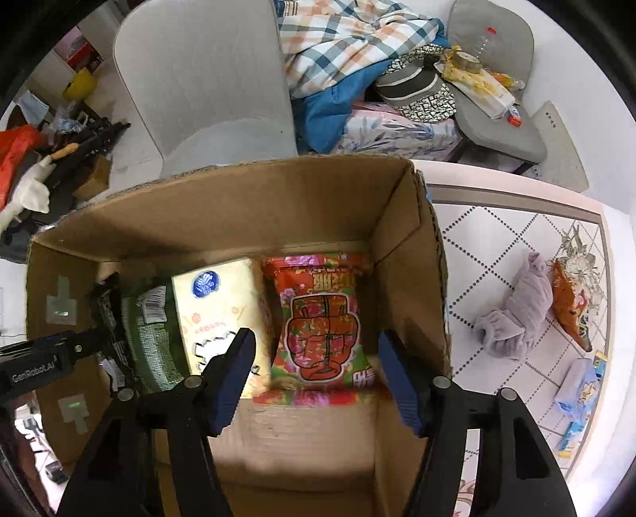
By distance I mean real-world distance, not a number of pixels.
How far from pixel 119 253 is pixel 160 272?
1.97 inches

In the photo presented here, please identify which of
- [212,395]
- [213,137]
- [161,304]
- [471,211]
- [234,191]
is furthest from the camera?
[213,137]

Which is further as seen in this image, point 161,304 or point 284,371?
point 161,304

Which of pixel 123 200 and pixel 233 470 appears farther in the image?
pixel 233 470

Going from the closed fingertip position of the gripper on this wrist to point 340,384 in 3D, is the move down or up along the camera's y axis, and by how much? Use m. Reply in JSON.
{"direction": "down", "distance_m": 0.026}

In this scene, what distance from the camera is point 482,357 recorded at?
17.8 centimetres

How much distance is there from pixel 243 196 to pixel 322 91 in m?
0.56

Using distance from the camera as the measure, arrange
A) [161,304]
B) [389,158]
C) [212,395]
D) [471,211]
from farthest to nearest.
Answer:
1. [471,211]
2. [161,304]
3. [389,158]
4. [212,395]

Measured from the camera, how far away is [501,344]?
149mm

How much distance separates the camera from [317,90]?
0.49 metres

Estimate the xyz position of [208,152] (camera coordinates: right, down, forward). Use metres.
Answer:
(-0.270, -0.297, 0.526)

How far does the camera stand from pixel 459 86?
1.644ft

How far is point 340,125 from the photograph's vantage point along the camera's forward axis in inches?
23.37

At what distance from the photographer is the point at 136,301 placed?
0.15m

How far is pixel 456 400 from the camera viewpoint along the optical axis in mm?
62

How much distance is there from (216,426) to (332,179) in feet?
0.35

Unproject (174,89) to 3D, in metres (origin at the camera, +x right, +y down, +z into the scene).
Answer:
(-0.323, -0.413, 0.375)

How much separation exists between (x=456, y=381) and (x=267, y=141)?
1.911ft

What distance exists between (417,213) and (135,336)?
0.20 m

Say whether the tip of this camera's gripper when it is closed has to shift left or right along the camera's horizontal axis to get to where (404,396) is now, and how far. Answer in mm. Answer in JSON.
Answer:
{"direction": "right", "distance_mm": 31}

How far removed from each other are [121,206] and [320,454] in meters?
0.23

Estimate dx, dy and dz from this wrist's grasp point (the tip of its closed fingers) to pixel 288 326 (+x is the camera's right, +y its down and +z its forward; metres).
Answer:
(-0.017, -0.003, 0.014)

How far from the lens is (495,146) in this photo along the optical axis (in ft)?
1.69

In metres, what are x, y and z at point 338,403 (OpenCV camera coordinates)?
(0.012, 0.072, 0.118)

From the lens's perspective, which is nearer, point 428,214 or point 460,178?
point 428,214

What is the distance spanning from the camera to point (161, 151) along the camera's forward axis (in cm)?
52.1

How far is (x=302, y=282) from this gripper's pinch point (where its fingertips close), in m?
0.04
